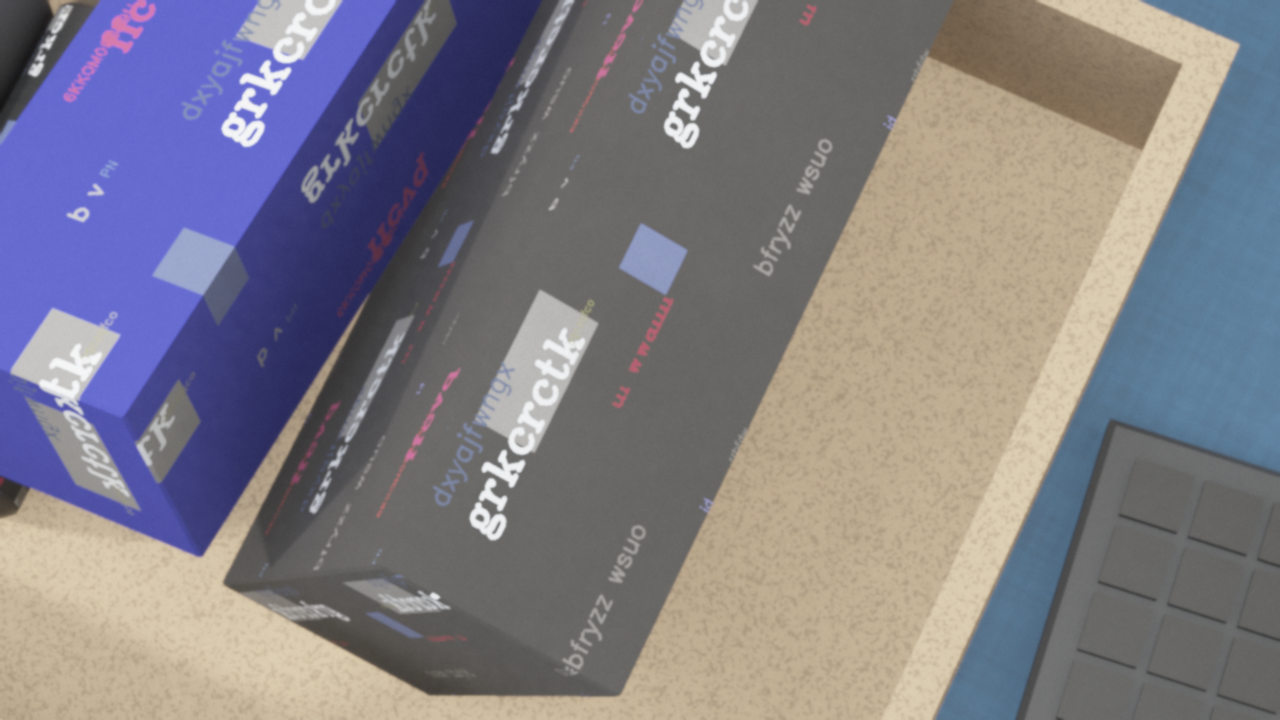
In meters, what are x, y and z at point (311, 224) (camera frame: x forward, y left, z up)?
(0.905, 0.080, 0.033)

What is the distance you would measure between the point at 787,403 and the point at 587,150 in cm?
16.9

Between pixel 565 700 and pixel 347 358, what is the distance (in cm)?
10.7

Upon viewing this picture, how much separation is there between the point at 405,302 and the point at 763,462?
116mm

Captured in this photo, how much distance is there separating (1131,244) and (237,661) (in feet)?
0.850

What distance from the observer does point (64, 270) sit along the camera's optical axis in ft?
2.883

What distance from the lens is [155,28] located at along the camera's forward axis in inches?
35.94

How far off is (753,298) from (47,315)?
0.166 meters

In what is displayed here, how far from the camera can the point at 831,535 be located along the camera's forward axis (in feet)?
3.249

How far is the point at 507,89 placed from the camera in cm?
96.0

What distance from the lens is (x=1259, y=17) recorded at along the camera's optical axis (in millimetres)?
1033

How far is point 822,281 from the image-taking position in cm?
100.9

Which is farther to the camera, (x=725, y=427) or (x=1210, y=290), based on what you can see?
(x=1210, y=290)

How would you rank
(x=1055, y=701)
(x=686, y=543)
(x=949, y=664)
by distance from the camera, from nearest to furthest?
1. (x=686, y=543)
2. (x=949, y=664)
3. (x=1055, y=701)

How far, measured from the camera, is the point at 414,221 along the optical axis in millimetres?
955

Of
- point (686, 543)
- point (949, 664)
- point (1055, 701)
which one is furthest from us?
point (1055, 701)

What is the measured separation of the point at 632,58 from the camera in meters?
0.857

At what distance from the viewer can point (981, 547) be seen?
3.004 feet

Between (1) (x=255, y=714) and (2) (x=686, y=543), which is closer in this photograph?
(2) (x=686, y=543)

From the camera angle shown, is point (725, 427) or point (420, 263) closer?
point (725, 427)

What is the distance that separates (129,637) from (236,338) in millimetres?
129

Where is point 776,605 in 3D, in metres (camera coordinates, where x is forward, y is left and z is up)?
(0.986, -0.036, -0.065)

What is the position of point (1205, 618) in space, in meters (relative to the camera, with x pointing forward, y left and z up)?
(0.974, -0.148, -0.068)
